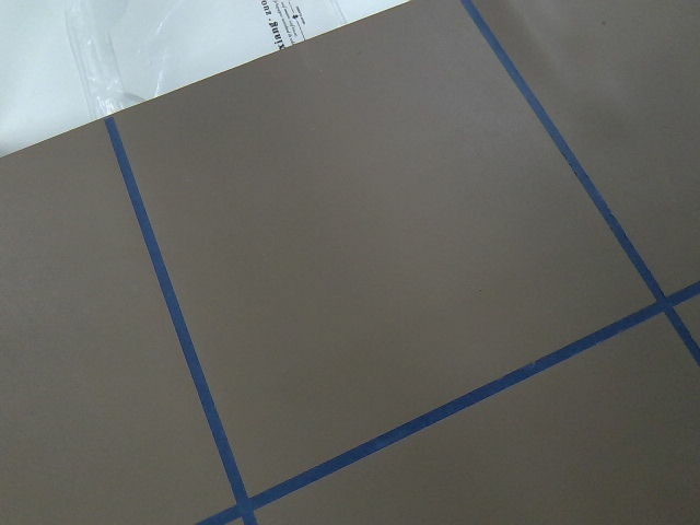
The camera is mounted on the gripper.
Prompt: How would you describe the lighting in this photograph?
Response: Rather dim and muted.

Prompt: Camera distance of the spot seen at (294, 20)? Report lengths in cm.
Response: 67.1

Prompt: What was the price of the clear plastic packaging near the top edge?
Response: The photo cannot show its price.

Prompt: what is distance between the point at (126, 395) and the spot seen at (294, 20)
Report lengths in cm.
Response: 50.9

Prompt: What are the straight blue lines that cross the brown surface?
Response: They appear to be strips of blue tape.

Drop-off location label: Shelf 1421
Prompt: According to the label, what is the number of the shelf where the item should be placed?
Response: The item should be placed on shelf 1421.

